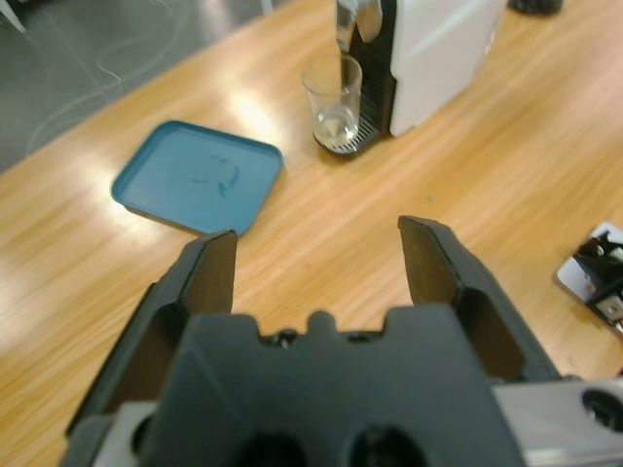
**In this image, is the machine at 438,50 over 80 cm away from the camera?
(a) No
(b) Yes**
a

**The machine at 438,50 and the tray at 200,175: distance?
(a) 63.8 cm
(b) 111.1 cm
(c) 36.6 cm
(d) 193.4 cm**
c

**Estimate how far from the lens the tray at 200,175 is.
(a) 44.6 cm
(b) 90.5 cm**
a

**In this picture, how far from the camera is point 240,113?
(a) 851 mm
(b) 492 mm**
b

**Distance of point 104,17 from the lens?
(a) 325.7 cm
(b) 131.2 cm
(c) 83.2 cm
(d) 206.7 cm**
d

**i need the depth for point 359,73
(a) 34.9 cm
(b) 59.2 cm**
a

